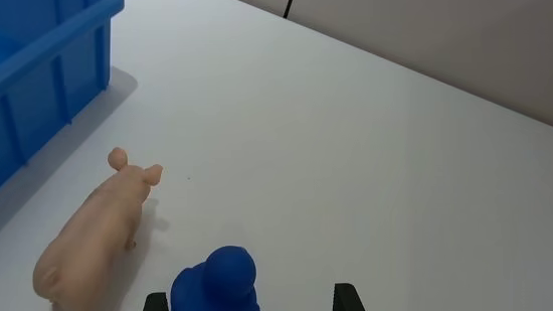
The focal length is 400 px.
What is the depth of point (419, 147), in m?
0.367
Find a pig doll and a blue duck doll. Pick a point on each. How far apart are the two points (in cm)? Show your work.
Pig doll: pixel (96, 240), depth: about 17.6 cm
Blue duck doll: pixel (214, 296), depth: about 18.5 cm
Offset across the image: about 5.9 cm
Depth offset = 18.5 - 17.6 = 0.9 cm
Straight-line distance = sqrt(offset across the image^2 + depth offset^2) = sqrt(5.9^2 + 0.9^2) = 6.0 cm
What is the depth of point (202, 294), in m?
0.191
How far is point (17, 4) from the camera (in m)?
0.294
